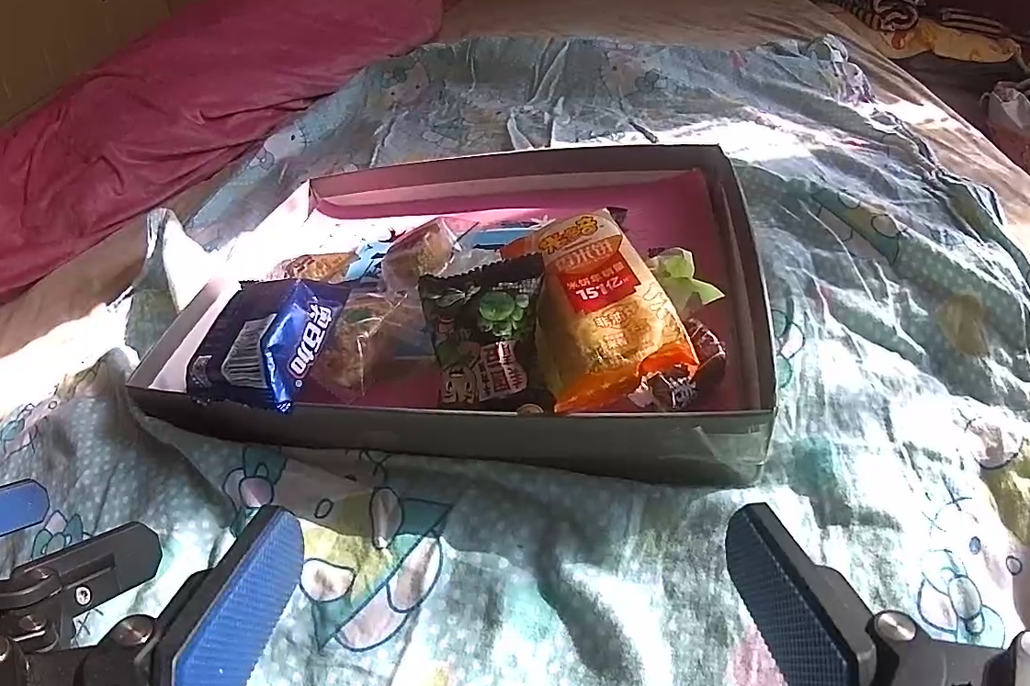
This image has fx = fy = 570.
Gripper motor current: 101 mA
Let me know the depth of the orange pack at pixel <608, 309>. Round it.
19 cm
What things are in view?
Snack packs, a box, patterned bedding, pink fabric, gripper jaws
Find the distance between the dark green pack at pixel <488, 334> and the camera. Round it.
21 cm
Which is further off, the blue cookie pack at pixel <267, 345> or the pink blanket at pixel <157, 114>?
the pink blanket
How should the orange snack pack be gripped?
Grip it gently so the contents don't get crushed.
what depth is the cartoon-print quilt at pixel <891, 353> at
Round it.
23 cm
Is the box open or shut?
The box is open.
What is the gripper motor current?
101 mA
